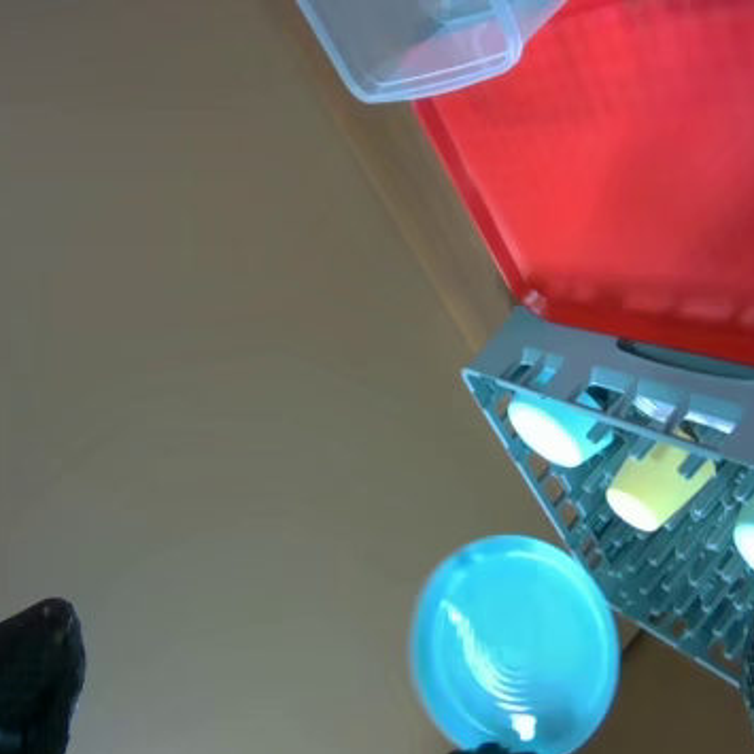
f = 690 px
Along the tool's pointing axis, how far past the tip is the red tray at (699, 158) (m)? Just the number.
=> 0.401
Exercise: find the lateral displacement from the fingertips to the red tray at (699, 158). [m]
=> right by 0.186
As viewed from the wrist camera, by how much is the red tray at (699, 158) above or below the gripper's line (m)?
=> up by 0.017
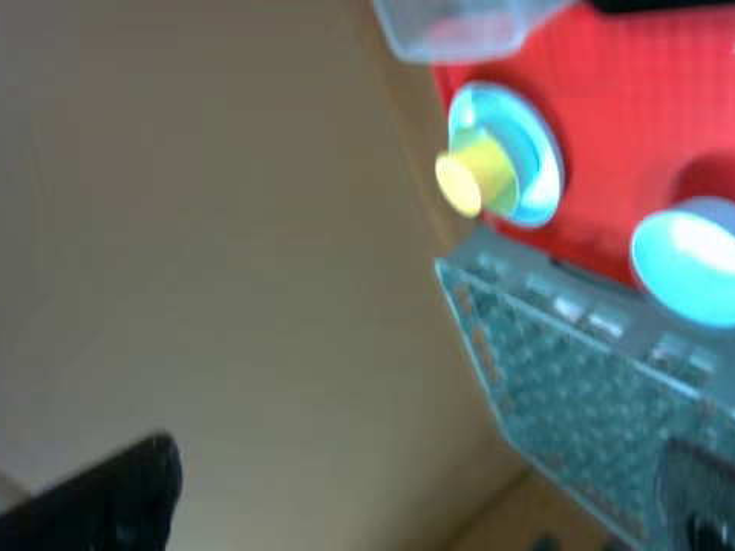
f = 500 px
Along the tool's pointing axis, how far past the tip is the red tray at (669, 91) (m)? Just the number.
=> 0.356
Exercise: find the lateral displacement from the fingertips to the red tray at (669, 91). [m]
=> right by 0.202
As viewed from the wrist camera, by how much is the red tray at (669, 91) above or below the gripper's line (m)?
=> up by 0.040
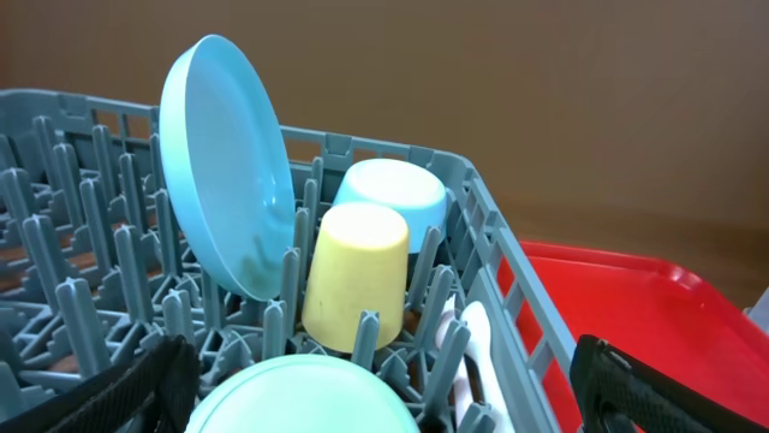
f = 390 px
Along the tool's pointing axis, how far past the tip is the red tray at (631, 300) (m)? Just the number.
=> 0.267
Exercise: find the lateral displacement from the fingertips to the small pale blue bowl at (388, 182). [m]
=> right by 0.004
